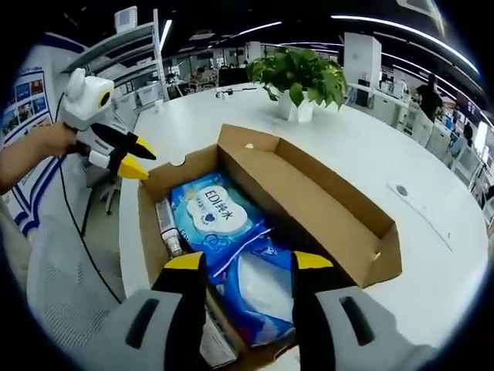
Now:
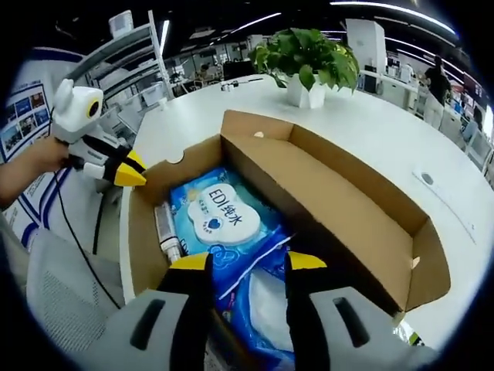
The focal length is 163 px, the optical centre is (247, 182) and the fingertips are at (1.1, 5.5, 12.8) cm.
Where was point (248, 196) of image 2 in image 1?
[238, 197]
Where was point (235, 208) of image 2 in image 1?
[227, 206]
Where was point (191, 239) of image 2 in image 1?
[190, 230]
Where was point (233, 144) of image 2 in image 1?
[228, 153]
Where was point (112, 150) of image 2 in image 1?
[120, 138]
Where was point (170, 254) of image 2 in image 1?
[170, 243]
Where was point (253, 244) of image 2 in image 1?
[241, 234]
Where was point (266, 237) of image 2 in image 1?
[251, 229]
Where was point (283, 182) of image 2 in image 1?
[268, 188]
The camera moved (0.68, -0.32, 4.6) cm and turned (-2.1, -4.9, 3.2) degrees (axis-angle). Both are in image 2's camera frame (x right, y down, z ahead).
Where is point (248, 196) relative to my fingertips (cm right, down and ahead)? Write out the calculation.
Same point in image 1: (238, 197)
Lens distortion: small
Corrected for the turn = (238, 197) rotated by (2.1, 4.9, -3.2) degrees = (253, 191)
Disparity in x = 253 - 248 = 5 px, too small to triangulate
Depth by eye ≈ 20.4 cm
Right of the camera = (x - centre x) × depth / focal length = (248 - 247) × 20.4 / 163 = 0.1 cm
Down from the camera = (y - centre y) × depth / focal length = (196 - 182) × 20.4 / 163 = 1.8 cm
Offset = (right, down, depth) - fingertips = (0.1, 1.8, 20.4) - (1.1, 5.5, 12.8) = (-1.0, -3.7, 7.6) cm
If I closed now, would that point be between the fingertips? no
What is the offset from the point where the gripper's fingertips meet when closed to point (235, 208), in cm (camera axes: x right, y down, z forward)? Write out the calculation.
Same point in image 1: (227, 206)
Lens distortion: small
Corrected for the turn = (227, 206) rotated by (2.1, 4.9, -3.2) degrees = (242, 200)
Disparity in y = 200 - 208 = -8 px, too small to triangulate
Depth by eye ≈ 19.3 cm
Right of the camera = (x - centre x) × depth / focal length = (235 - 247) × 19.3 / 163 = -1.4 cm
Down from the camera = (y - centre y) × depth / focal length = (208 - 182) × 19.3 / 163 = 3.1 cm
Offset = (right, down, depth) - fingertips = (-1.4, 3.1, 19.3) - (1.1, 5.5, 12.8) = (-2.5, -2.4, 6.5) cm
If I closed now, would that point be between the fingertips? no
